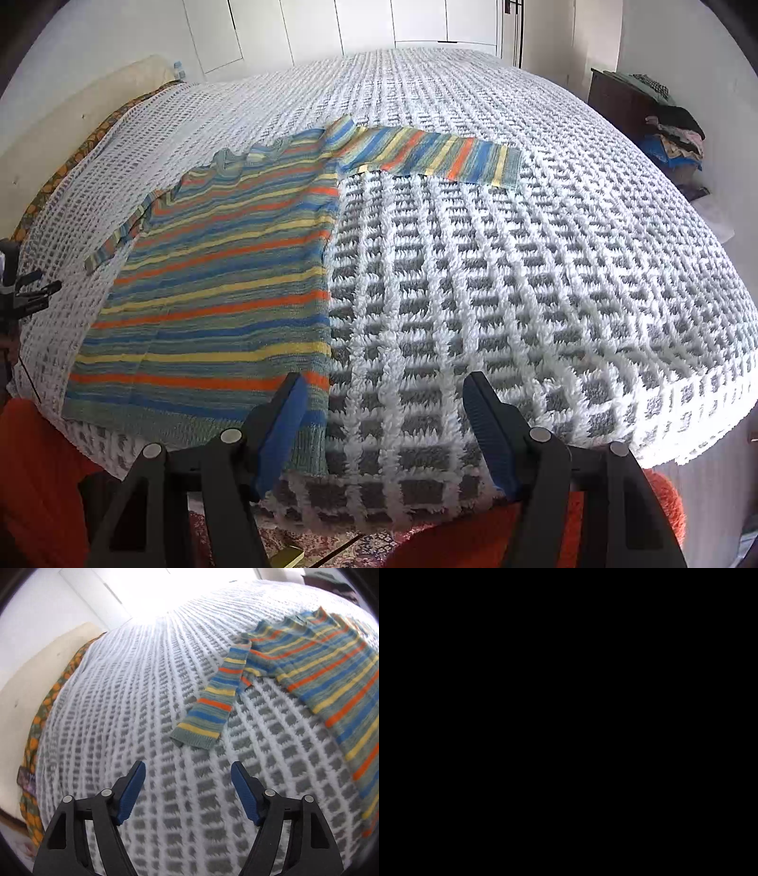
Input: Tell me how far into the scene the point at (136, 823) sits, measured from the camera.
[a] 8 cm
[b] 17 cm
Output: [b]
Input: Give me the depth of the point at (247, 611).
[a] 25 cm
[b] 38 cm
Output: [b]
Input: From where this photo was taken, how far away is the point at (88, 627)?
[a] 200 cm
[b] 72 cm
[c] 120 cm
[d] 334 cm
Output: [b]
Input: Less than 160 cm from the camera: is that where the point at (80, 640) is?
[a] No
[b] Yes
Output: [b]
